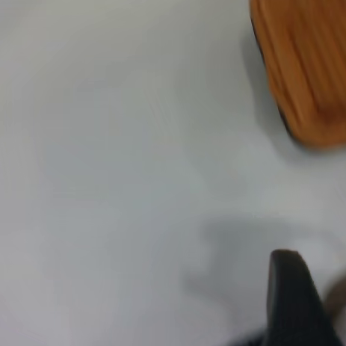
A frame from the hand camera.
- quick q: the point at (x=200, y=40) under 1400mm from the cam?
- Yes
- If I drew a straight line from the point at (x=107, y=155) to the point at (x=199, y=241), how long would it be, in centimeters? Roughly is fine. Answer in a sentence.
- The segment joining the point at (x=107, y=155) and the point at (x=199, y=241) has a length of 16cm.
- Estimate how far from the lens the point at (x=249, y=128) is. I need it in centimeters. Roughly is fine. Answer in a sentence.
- The distance from the camera to the point at (x=249, y=128) is 55cm.
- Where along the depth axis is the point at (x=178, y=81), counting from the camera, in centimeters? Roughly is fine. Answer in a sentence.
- The distance from the camera to the point at (x=178, y=81) is 57cm.
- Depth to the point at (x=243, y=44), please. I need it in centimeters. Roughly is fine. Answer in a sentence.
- Along the camera's viewing axis, the point at (x=243, y=44) is 56cm out.
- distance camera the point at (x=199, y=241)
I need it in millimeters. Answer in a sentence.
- From the lens, the point at (x=199, y=241) is about 547mm away.
